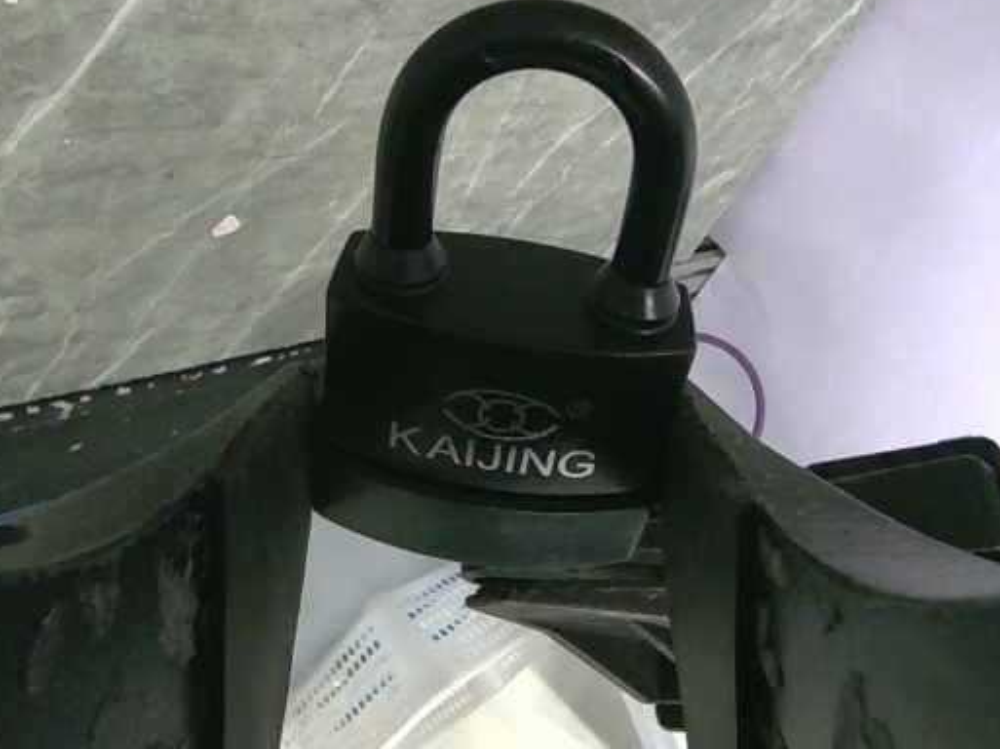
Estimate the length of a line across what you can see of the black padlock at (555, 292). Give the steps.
Physical size ≈ 5.2 cm
Opposite edges: (350, 241), (692, 326)
Apparent size = √((692 − 350)² + (326 − 241)²) = 352 px
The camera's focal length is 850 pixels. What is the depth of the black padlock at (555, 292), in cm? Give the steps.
Distance from the camera = focal length × physical size ÷ apparent size = 850 × 5.2 ÷ 352 = 12.6 cm
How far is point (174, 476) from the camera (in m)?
0.094
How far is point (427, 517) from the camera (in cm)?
12.7
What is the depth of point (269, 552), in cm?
10.5
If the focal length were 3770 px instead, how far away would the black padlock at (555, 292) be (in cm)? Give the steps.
Distance from the camera = focal length × physical size ÷ apparent size = 3770 × 5.2 ÷ 352 = 55.7 cm
